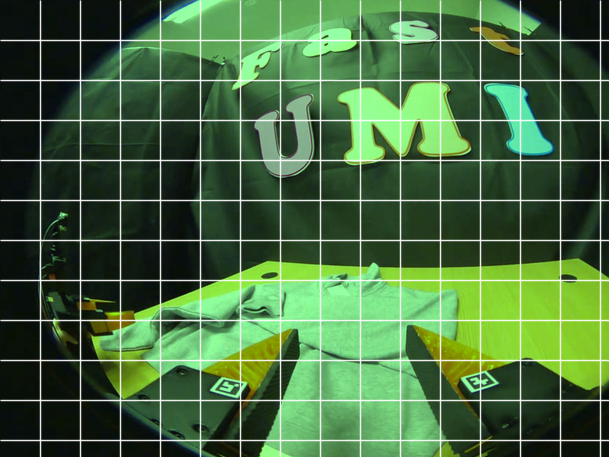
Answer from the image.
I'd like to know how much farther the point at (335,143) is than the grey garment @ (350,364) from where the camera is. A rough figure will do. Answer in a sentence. Seen from the camera, the point at (335,143) lies further off than the grey garment @ (350,364) by about 38 centimeters.
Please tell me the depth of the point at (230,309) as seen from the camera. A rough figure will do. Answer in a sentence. Measured from the camera, the point at (230,309) is 42 centimeters away.
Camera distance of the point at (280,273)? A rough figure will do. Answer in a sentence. The picture puts the point at (280,273) at a depth of 69 centimeters.
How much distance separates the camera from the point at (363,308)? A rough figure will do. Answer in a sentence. In camera coordinates, the point at (363,308) has a depth of 37 centimeters.
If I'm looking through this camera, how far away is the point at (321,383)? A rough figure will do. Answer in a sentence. The estimated depth of the point at (321,383) from the camera is 21 centimeters.
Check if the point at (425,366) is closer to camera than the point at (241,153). Yep.
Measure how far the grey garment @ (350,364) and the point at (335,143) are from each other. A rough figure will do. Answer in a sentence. The straight-line distance between the grey garment @ (350,364) and the point at (335,143) is 64 centimeters.
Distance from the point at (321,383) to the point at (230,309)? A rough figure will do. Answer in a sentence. The point at (230,309) and the point at (321,383) sit about 28 centimeters from each other.
